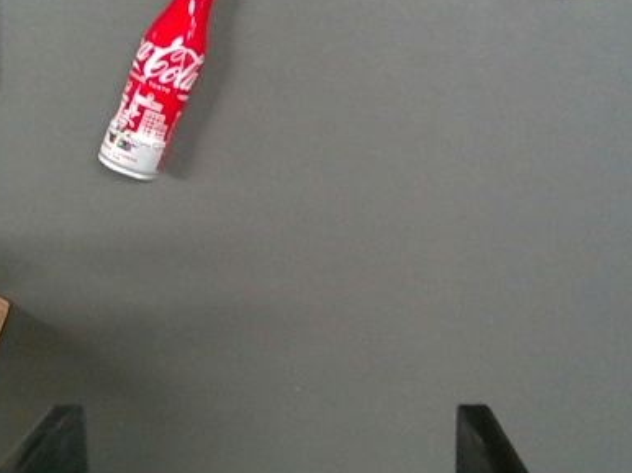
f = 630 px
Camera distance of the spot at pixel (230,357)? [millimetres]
Around 620 mm.
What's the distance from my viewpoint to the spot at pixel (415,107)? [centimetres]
It's about 55.6 cm away.
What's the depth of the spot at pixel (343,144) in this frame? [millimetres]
564 mm or so.
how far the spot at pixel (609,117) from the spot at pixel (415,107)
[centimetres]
My estimate is 17.5 cm.
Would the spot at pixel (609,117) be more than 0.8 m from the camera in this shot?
Nope
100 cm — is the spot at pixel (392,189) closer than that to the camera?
Yep
